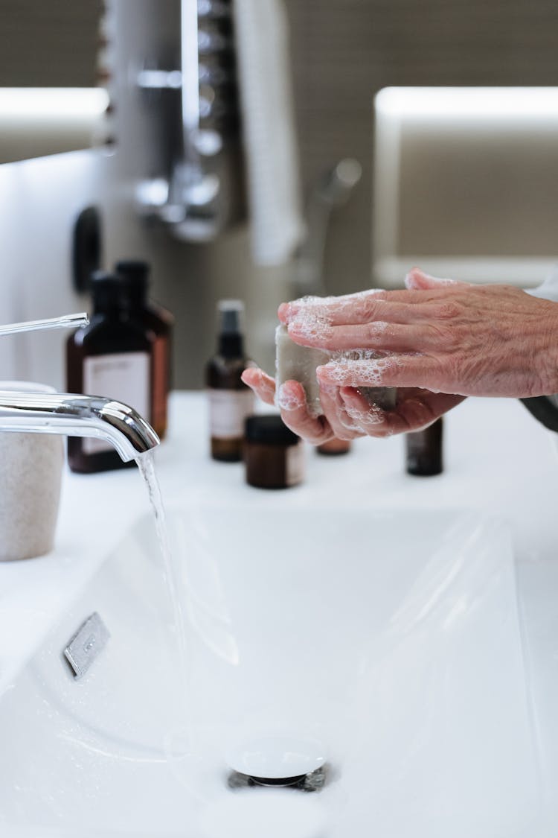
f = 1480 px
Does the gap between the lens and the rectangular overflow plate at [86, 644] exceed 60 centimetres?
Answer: yes
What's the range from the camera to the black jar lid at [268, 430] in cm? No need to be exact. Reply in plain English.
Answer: Around 128 centimetres.
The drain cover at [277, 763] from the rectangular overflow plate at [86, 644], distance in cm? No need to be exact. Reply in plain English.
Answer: roughly 16 centimetres
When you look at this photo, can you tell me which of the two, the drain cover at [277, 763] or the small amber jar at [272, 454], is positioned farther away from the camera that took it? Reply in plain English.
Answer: The small amber jar is the farther one.
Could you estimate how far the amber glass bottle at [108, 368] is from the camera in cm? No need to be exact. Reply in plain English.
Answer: I'd say 133 centimetres.
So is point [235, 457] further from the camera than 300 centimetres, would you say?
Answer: no
